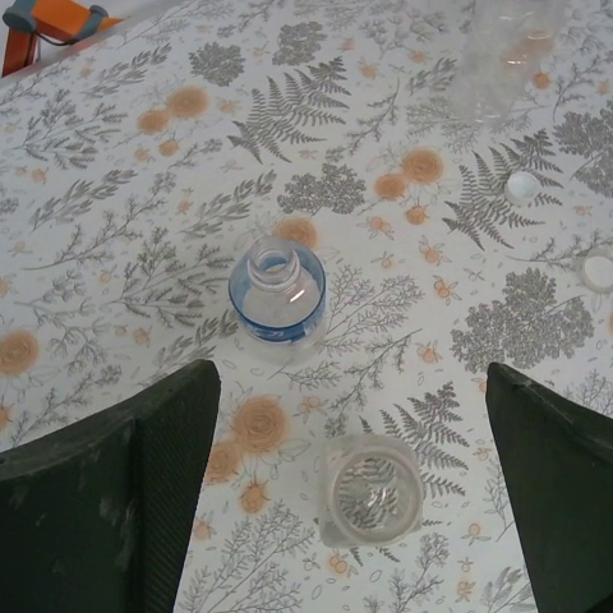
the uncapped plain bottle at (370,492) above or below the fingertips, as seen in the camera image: Below.
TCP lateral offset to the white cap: 0.16 m to the right.
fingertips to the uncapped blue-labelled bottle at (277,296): 0.16 m.
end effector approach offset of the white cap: 0.32 m.
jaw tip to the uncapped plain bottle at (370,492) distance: 0.09 m.
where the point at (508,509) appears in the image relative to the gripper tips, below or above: Below.
